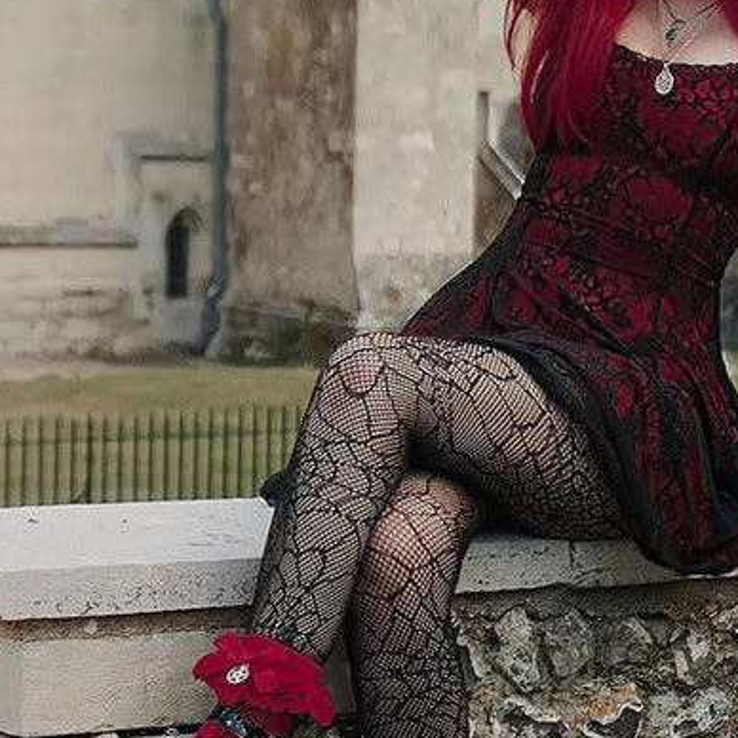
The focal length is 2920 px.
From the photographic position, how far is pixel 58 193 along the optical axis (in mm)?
21804

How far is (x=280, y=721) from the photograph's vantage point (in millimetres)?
3978

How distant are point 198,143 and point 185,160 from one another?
0.58 ft

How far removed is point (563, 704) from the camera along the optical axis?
14.7ft

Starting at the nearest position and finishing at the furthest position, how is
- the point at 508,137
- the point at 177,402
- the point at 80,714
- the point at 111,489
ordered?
the point at 80,714
the point at 111,489
the point at 177,402
the point at 508,137

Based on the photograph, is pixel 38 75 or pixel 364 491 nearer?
pixel 364 491

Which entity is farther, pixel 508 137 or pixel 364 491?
pixel 508 137

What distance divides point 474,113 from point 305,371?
2.59 m

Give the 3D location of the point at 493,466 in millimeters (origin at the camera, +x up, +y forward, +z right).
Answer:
(-142, 4224, 180)

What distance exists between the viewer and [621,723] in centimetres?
451

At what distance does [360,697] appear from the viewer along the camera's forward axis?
4123 mm

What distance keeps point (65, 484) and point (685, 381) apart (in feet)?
33.8

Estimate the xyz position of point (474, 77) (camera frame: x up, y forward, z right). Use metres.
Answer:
(2.21, 22.08, 0.80)

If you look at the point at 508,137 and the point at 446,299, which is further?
the point at 508,137

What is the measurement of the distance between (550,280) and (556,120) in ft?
0.83

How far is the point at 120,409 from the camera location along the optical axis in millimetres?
18523

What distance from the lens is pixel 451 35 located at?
21.2m

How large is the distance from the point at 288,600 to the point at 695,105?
105cm

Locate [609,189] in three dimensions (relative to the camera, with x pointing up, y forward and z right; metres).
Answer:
(0.28, 4.48, 0.37)

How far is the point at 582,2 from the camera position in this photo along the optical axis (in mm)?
4528

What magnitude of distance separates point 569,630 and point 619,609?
0.33ft

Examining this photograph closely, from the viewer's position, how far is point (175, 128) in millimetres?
22250

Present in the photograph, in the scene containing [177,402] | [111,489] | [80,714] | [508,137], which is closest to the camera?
[80,714]
